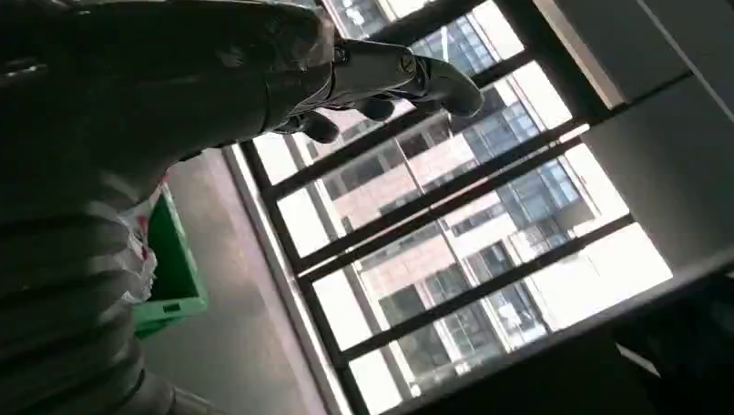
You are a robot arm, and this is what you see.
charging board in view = No.
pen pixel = Not in view.
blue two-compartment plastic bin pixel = Not found.
